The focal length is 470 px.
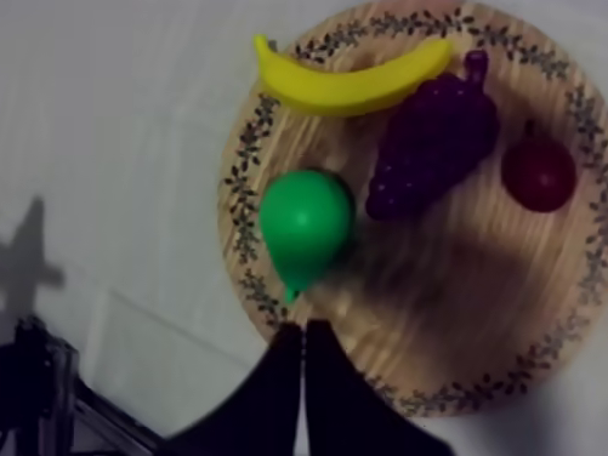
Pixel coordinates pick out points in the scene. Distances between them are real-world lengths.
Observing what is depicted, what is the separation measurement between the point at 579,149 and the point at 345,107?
0.540 feet

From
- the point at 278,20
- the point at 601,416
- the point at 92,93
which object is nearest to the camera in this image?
the point at 601,416

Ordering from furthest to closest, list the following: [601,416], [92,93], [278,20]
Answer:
1. [92,93]
2. [278,20]
3. [601,416]

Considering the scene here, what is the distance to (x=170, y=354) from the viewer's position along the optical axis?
1.369 feet

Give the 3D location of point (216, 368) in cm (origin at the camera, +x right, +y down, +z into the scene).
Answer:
(-7.7, 12.3, 39.8)

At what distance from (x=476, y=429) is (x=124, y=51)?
0.48 meters

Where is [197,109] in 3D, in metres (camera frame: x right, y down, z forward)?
(-0.095, -0.105, 0.405)

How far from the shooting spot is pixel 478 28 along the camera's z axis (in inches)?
11.89

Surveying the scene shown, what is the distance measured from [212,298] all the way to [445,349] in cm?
19.8

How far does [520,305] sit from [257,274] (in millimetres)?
199

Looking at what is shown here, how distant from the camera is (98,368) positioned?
0.46 meters

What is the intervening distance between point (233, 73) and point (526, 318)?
305mm

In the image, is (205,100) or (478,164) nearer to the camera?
(478,164)

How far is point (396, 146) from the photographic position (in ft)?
0.95

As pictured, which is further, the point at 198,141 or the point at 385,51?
the point at 198,141

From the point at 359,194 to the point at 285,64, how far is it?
110 mm

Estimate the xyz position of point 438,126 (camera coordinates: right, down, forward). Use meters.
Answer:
(0.082, -0.062, 0.275)

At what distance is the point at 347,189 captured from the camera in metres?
0.35

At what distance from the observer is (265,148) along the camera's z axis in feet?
1.21

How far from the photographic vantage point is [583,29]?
28.0 centimetres

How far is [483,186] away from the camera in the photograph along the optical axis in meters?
0.31

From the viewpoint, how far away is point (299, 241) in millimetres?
309

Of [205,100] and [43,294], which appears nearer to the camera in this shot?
[205,100]
